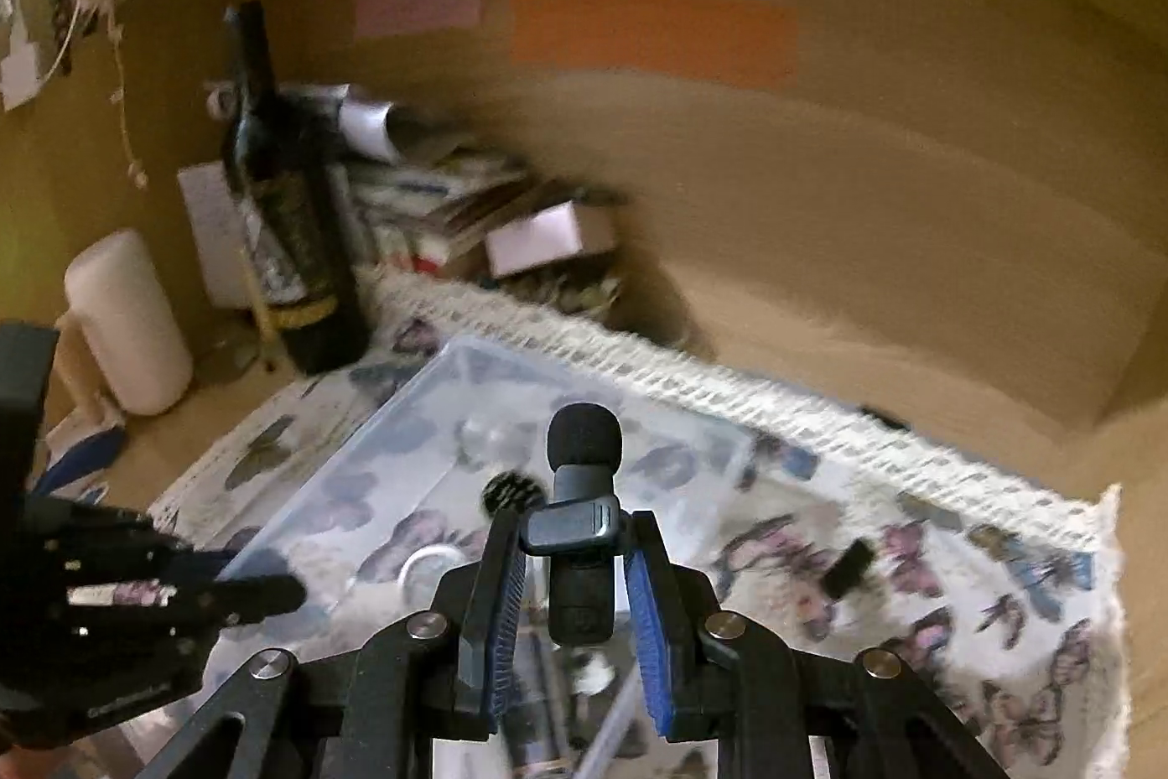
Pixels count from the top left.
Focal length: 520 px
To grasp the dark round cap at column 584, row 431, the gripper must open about 2.0 centimeters.
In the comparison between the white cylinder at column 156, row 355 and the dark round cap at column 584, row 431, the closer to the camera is the dark round cap.
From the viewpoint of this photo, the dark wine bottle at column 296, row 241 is 30.5 centimeters away.
